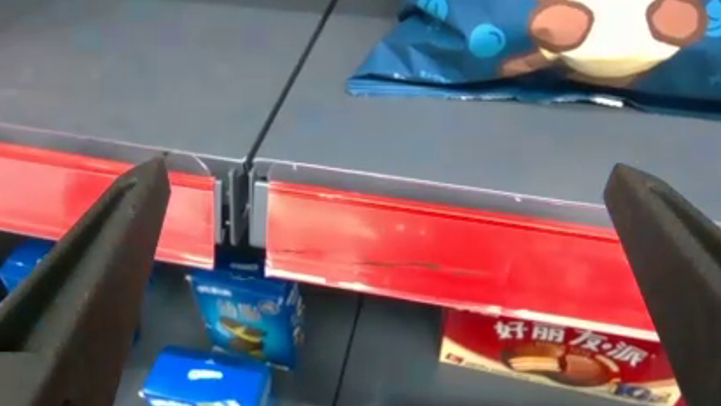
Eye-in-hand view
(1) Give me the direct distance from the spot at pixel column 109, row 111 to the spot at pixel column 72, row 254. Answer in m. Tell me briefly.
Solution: Roughly 0.196 m.
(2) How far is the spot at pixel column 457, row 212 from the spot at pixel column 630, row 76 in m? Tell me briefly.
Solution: About 0.112 m apart.
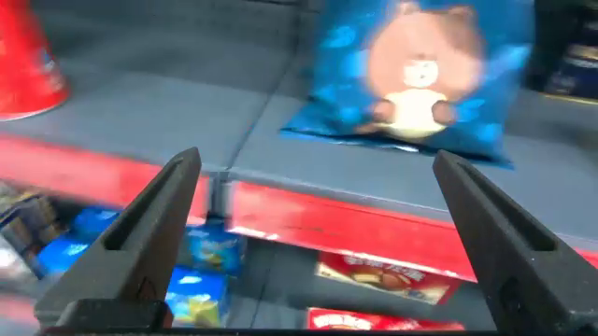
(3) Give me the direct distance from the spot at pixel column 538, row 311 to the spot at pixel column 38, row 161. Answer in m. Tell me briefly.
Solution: Roughly 0.338 m.
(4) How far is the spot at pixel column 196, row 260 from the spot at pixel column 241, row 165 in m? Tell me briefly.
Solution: About 0.423 m apart.
